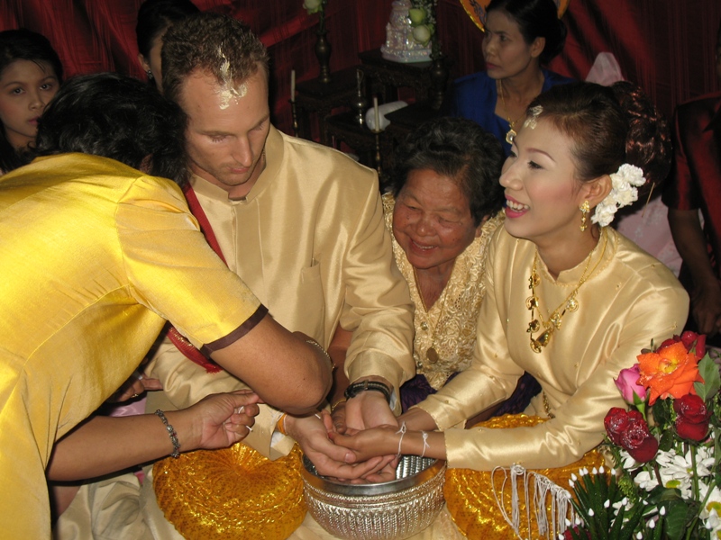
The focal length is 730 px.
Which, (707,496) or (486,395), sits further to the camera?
(486,395)

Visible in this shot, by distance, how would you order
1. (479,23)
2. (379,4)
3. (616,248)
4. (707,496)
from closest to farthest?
(707,496)
(616,248)
(479,23)
(379,4)

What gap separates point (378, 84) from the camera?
5535mm

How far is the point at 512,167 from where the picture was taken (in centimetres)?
218

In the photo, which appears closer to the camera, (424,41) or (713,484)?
(713,484)

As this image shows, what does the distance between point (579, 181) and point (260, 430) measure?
1252 mm

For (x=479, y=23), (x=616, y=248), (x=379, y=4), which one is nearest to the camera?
(x=616, y=248)

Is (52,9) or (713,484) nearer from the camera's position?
(713,484)

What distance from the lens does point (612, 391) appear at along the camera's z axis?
211cm

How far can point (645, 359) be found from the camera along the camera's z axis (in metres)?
1.34

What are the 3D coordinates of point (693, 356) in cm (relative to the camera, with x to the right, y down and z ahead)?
(60, 16, 132)

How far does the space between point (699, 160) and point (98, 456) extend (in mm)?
2944

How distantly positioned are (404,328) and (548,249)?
593 mm

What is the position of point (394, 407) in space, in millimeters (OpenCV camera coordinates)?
(113, 459, 2445)

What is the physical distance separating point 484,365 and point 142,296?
4.40 ft

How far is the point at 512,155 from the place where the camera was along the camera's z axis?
7.43 ft

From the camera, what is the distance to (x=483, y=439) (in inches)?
83.7

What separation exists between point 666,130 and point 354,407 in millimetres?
1270

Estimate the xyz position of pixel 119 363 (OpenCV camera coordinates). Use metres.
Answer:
(-0.54, 0.21, 1.63)

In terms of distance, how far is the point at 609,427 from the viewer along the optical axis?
1.35 meters

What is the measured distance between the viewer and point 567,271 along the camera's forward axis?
2.27m

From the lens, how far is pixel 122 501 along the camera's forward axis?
2.42 meters

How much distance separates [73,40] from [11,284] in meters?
4.15
